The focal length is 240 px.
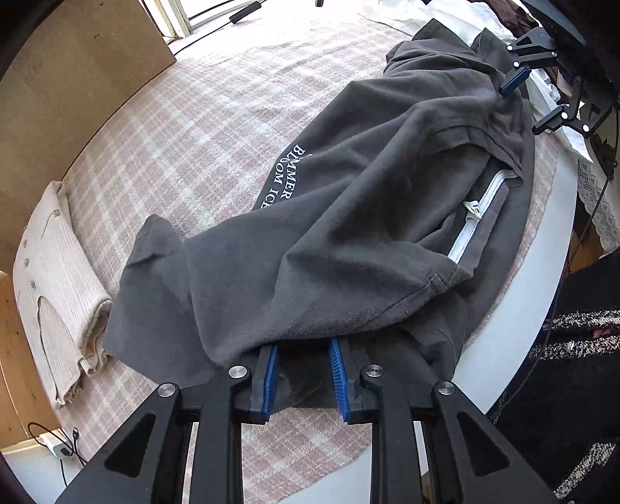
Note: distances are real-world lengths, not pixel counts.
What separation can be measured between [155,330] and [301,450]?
0.439 ft

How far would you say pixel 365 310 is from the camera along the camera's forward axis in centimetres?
9.5

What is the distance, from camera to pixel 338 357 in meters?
0.083

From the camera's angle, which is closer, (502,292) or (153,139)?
(502,292)

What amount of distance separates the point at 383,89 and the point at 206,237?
0.147 m

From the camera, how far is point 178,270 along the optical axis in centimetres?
13.1

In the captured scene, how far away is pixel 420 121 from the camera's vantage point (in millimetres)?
109

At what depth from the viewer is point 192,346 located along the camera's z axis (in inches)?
4.65

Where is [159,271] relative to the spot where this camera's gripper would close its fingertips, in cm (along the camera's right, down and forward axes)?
(-9.5, -2.9, 0.1)

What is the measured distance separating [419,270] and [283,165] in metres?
0.097

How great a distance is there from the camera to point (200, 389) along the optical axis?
0.066 meters

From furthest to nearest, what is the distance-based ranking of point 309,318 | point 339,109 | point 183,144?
point 183,144
point 339,109
point 309,318

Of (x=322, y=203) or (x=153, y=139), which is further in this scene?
(x=153, y=139)

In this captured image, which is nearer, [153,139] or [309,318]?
[309,318]

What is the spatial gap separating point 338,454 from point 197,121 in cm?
32.4

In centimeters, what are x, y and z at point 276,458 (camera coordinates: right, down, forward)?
(-2.3, 14.9, 13.5)

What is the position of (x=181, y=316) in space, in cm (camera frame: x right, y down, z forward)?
(-7.3, 3.2, 12.4)

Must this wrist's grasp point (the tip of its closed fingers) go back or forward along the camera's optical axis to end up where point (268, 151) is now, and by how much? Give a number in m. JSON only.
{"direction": "forward", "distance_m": 0.050}

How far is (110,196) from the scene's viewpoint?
186mm

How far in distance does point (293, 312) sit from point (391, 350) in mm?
60

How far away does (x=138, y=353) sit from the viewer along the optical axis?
0.370ft

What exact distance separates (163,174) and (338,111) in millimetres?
165

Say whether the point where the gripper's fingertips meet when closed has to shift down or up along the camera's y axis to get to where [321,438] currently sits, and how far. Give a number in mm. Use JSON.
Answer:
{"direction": "down", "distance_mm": 93}

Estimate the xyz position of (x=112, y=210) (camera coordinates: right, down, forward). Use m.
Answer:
(-0.202, -0.054, 0.182)

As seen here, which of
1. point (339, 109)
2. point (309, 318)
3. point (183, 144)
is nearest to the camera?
point (309, 318)

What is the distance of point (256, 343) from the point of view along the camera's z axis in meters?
0.092

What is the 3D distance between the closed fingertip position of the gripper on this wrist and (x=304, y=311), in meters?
0.039
